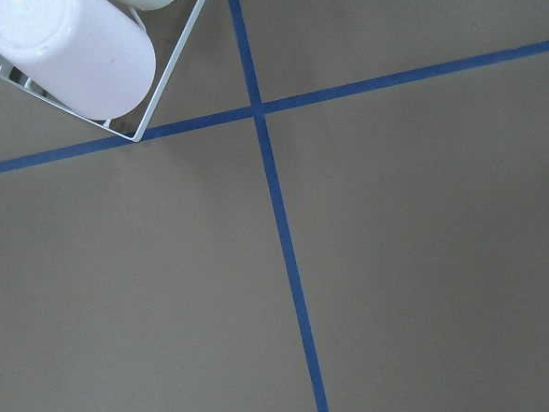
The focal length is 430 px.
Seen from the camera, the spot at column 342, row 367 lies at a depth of 15.4 inches.
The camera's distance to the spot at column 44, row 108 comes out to 15.4 inches.
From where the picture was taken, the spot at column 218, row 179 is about 15.4 inches away.
